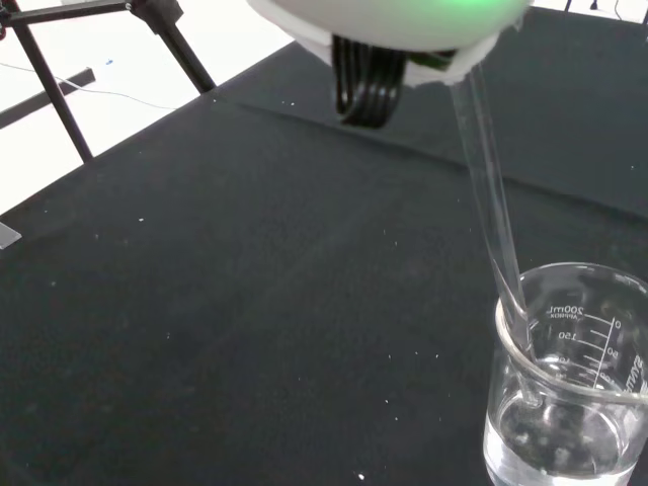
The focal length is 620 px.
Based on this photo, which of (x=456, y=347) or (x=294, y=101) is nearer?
(x=456, y=347)

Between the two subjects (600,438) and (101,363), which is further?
(101,363)

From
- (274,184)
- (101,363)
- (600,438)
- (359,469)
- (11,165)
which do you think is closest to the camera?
(600,438)

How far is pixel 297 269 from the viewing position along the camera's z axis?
0.419 meters

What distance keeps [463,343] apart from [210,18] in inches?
104.78

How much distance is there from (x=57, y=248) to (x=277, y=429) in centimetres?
23.7

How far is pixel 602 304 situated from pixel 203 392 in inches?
8.36

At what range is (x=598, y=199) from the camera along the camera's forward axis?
1.467 feet

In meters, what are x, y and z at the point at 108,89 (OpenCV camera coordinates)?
(-0.810, -0.575, 2.316)

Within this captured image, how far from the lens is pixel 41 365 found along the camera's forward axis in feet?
1.226

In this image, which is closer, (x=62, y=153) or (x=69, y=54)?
(x=62, y=153)

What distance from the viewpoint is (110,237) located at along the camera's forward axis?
1.518 feet

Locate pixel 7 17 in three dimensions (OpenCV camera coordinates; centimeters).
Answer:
(-32.5, -23.1, 63.5)

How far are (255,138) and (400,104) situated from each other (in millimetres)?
139

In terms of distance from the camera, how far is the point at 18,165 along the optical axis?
2026mm

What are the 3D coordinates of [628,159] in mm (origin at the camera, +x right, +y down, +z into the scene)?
(232, -65, 481)

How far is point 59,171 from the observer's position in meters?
1.976

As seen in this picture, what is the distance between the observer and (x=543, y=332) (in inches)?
11.11

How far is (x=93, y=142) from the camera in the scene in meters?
2.027

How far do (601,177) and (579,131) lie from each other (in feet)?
0.221

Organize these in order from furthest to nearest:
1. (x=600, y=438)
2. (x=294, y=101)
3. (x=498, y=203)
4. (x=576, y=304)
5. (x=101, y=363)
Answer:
(x=294, y=101) > (x=498, y=203) > (x=101, y=363) > (x=576, y=304) > (x=600, y=438)

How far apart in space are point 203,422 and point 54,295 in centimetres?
15.8

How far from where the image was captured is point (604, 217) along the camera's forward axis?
433 millimetres
